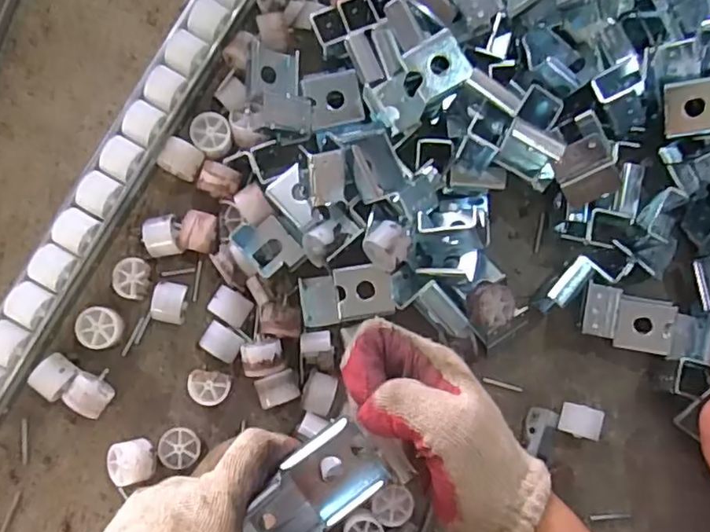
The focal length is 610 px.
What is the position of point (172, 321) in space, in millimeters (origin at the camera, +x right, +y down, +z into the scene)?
(-159, 48, 521)

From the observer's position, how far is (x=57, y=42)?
1.845 feet

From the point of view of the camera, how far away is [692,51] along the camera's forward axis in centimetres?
53.1

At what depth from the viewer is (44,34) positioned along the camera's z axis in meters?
0.56

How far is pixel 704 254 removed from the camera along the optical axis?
1.893ft

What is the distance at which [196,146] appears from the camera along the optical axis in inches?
21.15

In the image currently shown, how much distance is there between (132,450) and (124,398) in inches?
2.05

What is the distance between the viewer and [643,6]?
0.57m

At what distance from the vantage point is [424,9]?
550 mm

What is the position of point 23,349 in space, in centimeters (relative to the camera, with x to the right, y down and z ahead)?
(-27.3, 6.9, 49.0)

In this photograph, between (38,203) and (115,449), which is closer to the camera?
(115,449)

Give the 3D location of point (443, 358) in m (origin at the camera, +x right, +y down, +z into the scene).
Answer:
(0.048, 0.050, 0.326)

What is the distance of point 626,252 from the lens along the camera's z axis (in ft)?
1.77

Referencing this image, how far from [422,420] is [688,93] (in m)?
0.42

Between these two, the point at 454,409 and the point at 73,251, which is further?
the point at 73,251

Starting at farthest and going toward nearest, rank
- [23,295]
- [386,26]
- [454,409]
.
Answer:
[386,26] > [23,295] > [454,409]

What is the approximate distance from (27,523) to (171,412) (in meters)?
0.15

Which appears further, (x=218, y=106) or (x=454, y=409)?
(x=218, y=106)

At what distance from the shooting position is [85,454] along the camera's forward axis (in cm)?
51.0

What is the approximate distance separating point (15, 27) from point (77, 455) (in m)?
0.39

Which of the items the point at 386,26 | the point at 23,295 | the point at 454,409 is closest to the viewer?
the point at 454,409

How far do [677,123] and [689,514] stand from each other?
0.35 metres

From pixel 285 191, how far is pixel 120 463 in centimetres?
26.4
